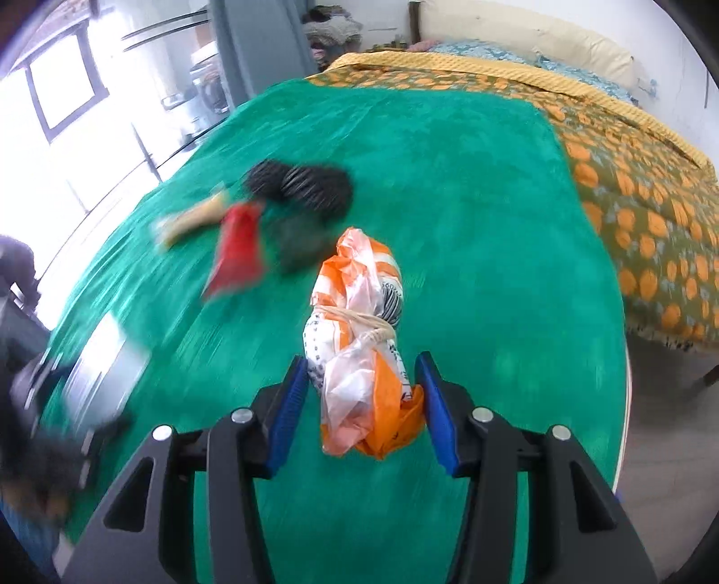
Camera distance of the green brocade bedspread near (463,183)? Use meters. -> 0.247m, roughly.
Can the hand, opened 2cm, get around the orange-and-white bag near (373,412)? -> No
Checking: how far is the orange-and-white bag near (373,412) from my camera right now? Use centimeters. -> Close to 8.7cm.
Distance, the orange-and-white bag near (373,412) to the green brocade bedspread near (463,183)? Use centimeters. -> Roughly 24.2cm in a straight line.
